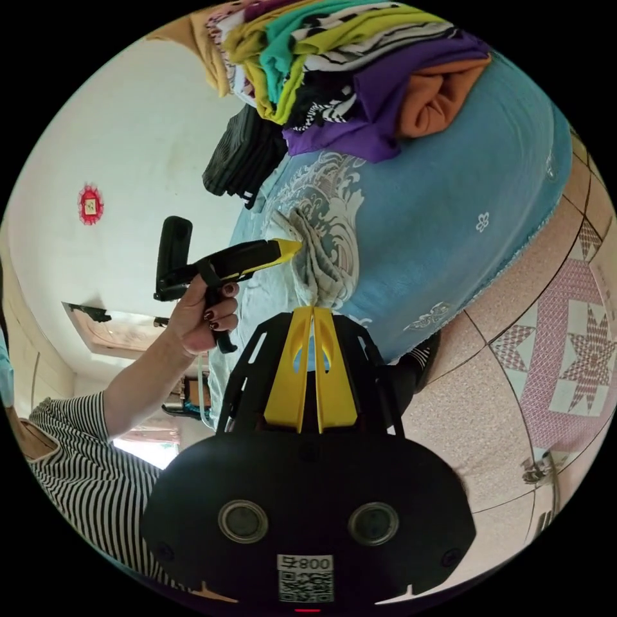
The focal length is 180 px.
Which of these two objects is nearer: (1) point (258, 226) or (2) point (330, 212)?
(2) point (330, 212)

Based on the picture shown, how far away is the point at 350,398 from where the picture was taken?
0.066 metres

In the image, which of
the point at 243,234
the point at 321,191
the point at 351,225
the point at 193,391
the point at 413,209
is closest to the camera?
the point at 413,209

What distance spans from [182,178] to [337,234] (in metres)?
1.148

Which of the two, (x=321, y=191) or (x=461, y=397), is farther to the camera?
(x=461, y=397)

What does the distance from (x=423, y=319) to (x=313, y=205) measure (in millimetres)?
286

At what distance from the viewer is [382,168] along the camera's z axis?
16.9 centimetres

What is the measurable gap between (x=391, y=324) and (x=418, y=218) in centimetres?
17.3

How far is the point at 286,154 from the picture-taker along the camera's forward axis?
1.503 ft

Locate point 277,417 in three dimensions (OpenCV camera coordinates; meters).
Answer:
(-0.013, 0.038, 0.060)

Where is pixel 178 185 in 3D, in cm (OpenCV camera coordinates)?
(-78.4, -76.1, 72.9)

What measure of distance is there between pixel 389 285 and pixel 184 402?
10.468 ft

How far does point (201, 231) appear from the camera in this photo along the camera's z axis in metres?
1.005

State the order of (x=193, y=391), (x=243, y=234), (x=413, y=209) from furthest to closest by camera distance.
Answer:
(x=193, y=391), (x=243, y=234), (x=413, y=209)

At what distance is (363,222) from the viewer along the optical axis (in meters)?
0.195

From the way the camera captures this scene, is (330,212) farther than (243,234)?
No

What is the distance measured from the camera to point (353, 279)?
217 millimetres

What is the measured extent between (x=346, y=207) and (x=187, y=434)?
3.888 metres

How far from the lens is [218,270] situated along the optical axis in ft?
0.620

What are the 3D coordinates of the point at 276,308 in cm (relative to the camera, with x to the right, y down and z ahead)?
(-6.6, -1.1, 32.6)

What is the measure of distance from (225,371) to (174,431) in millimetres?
3260

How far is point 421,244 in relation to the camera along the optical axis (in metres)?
0.165

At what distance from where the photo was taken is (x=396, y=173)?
0.156m
